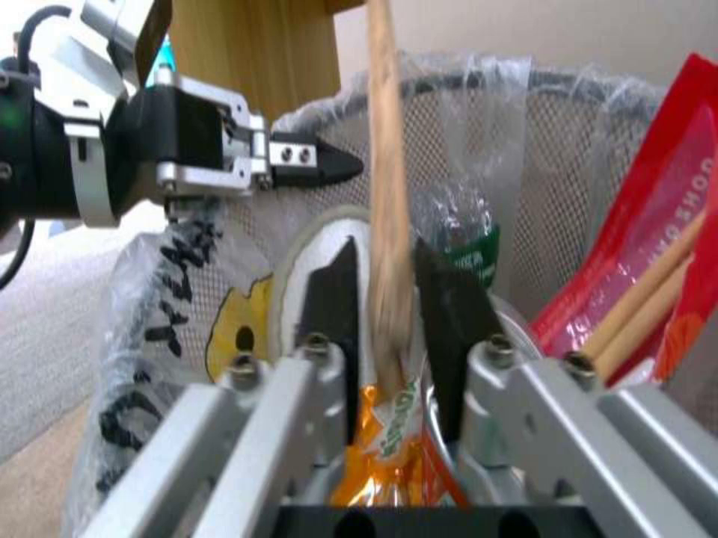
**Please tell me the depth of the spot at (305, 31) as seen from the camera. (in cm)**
Close to 62.2 cm.

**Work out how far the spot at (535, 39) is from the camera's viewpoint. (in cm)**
It's 82.0 cm away.

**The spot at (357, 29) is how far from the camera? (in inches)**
The spot at (357, 29) sits about 38.1 in away.

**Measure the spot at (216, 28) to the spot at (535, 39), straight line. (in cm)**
approx 70.6 cm

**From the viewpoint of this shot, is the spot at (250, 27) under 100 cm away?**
yep

